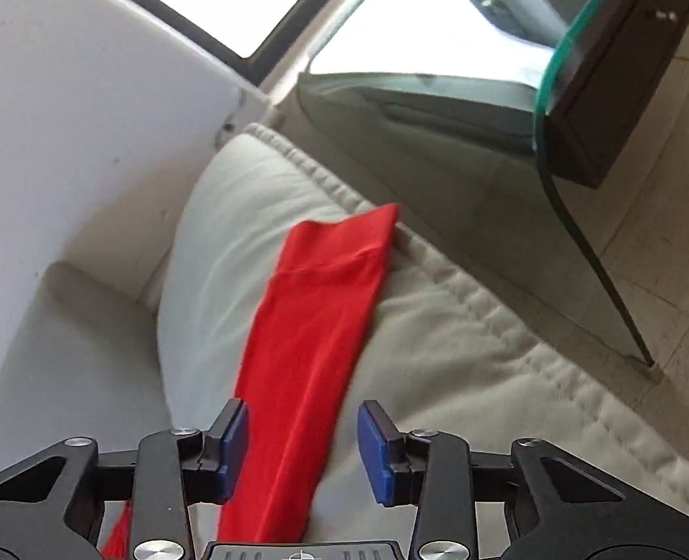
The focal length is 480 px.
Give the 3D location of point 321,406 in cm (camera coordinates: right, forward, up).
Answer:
(-1.2, 24.5, -6.5)

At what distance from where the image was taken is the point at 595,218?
69.0 cm

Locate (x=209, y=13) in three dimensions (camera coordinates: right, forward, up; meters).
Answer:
(-0.207, 0.673, 0.428)

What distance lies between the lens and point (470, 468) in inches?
3.36

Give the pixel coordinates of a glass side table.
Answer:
(568,88)

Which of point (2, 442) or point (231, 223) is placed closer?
point (231, 223)

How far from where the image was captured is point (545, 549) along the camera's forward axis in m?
0.057

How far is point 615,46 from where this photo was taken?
36.2cm

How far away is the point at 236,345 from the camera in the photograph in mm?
338

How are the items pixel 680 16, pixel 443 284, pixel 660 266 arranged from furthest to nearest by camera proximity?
pixel 660 266, pixel 680 16, pixel 443 284

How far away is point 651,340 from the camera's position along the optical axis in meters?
0.547

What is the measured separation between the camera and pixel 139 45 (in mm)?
551

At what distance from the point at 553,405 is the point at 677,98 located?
2.486ft

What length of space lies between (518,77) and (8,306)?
71.4 cm

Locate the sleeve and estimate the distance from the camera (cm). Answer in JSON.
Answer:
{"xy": [315, 349], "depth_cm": 27.2}

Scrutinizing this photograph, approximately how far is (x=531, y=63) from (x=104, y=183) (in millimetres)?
544

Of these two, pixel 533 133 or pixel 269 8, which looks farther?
pixel 269 8

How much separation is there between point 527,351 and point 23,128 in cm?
64.1

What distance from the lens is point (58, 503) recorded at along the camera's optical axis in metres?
0.061
